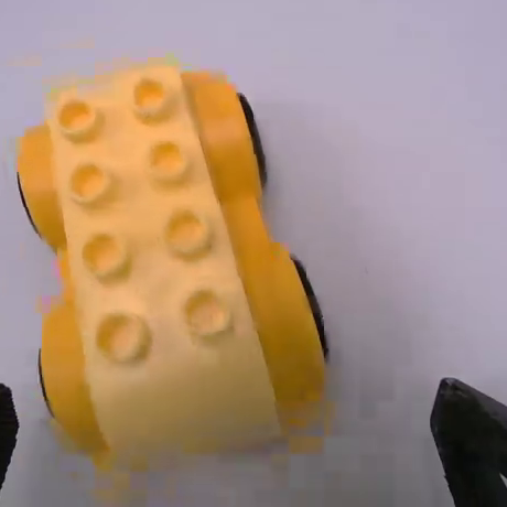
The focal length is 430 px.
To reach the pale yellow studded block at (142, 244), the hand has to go left.
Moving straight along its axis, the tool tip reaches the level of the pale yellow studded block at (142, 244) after 5 millimetres.
